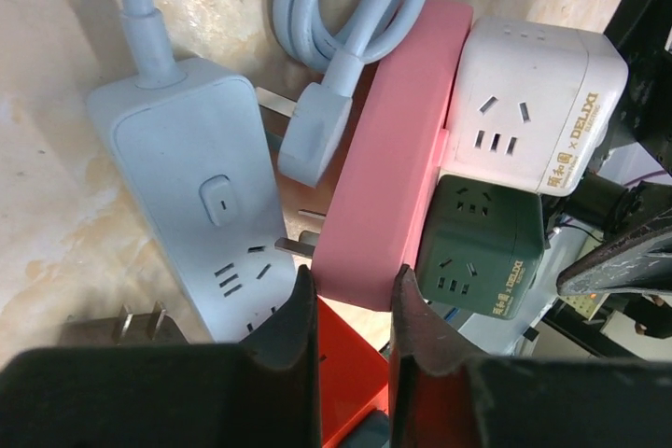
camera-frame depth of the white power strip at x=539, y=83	15 centimeters.
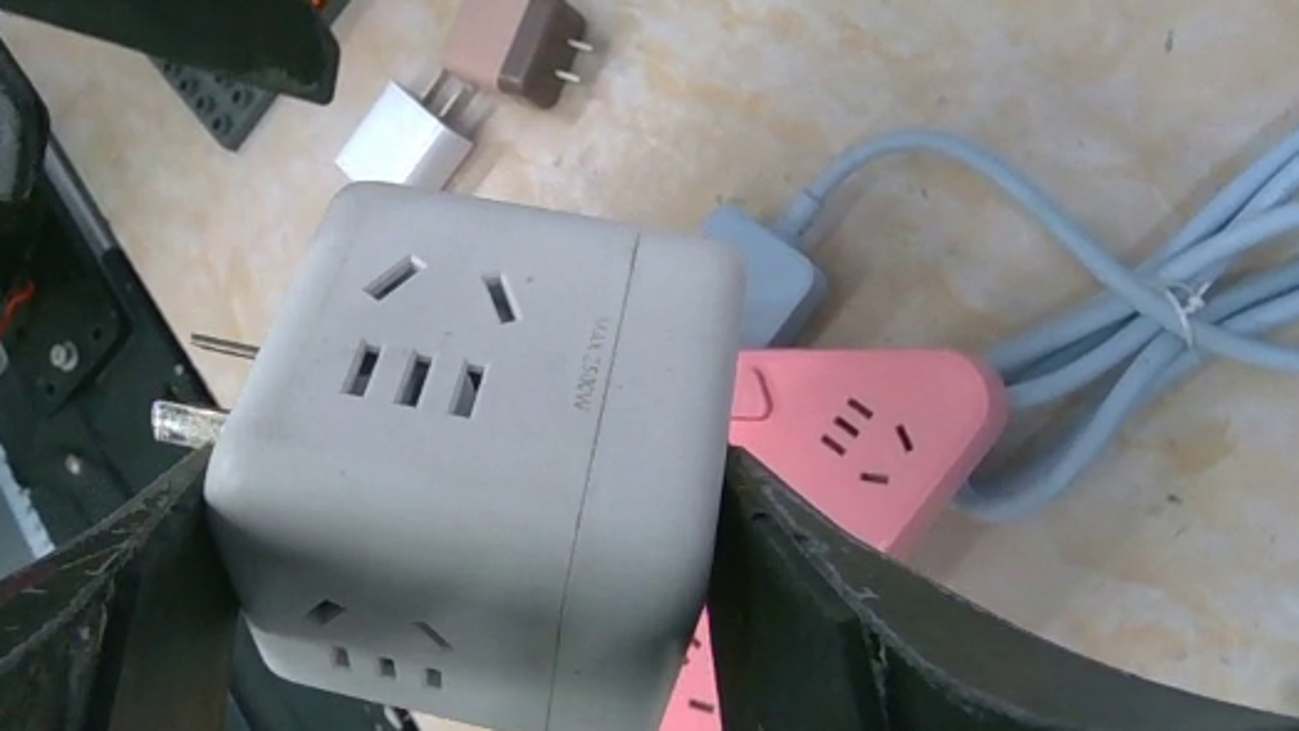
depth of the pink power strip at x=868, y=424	29 centimeters.
